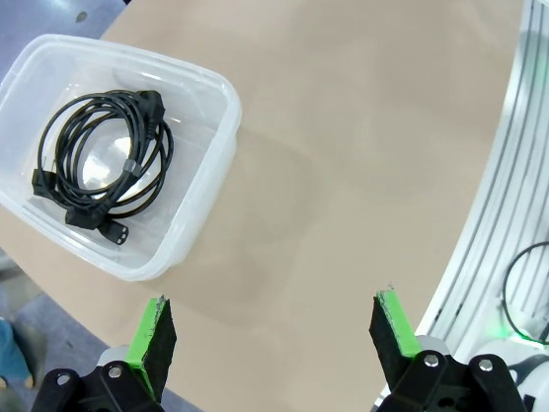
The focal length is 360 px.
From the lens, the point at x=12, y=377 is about 115.8 cm away.
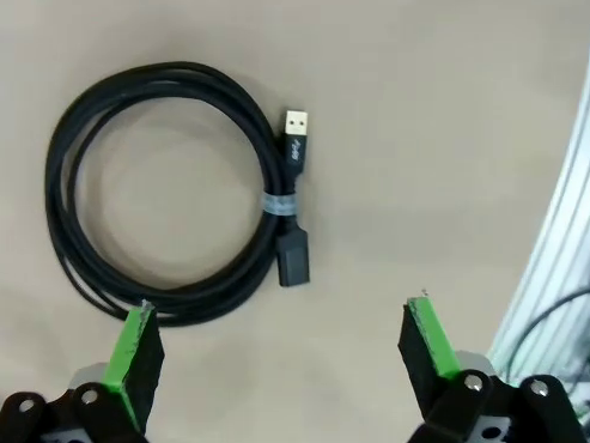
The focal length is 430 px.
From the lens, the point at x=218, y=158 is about 23.7 cm away.
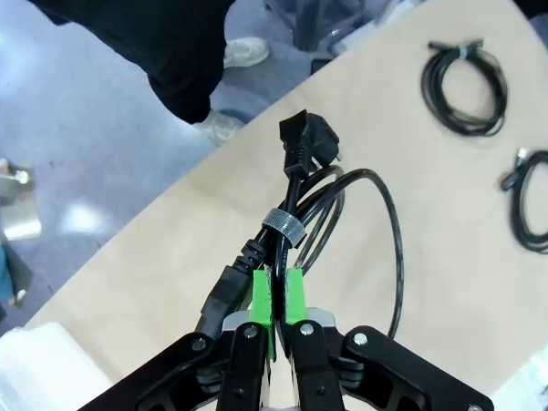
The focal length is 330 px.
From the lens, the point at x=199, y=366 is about 9.1 cm away.
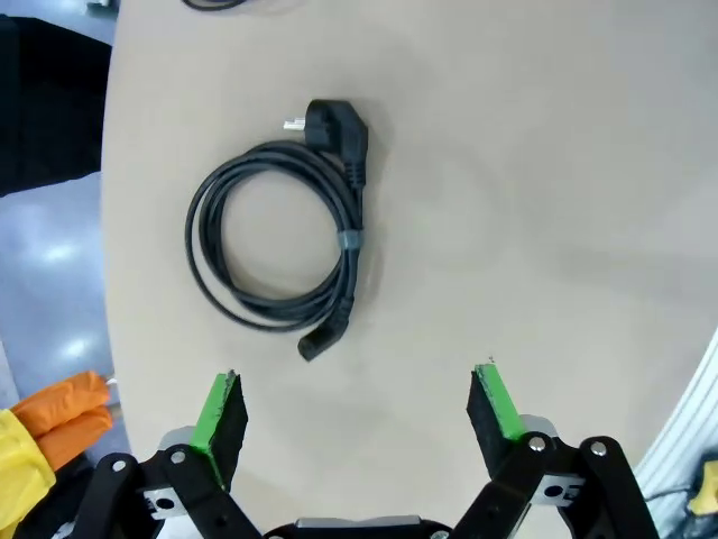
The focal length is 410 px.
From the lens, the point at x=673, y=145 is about 21.4 cm away.
